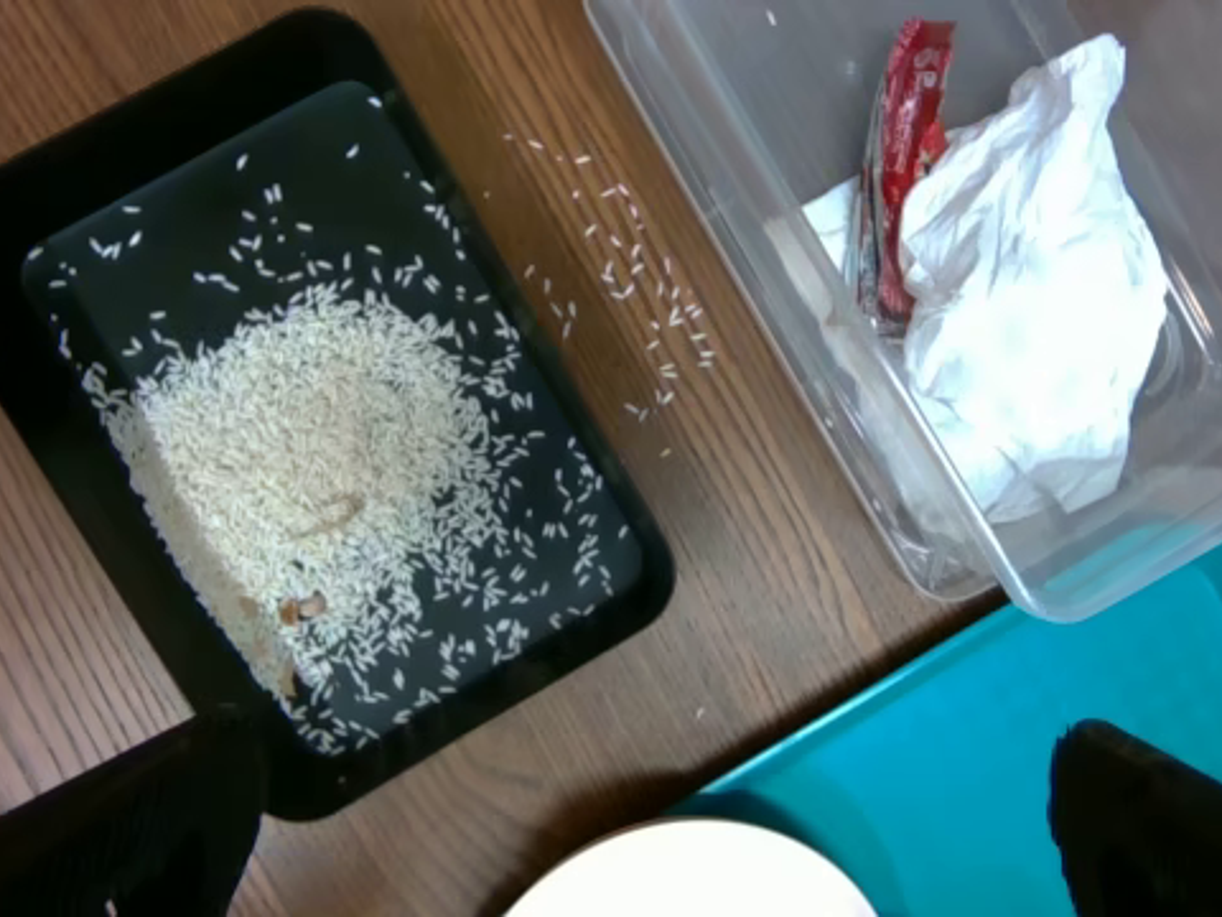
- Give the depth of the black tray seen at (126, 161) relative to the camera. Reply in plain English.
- It's about 33.0 centimeters away.
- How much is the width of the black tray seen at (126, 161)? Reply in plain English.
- Approximately 19.6 centimeters.
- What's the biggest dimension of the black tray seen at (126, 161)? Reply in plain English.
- Maybe 28.7 centimeters.
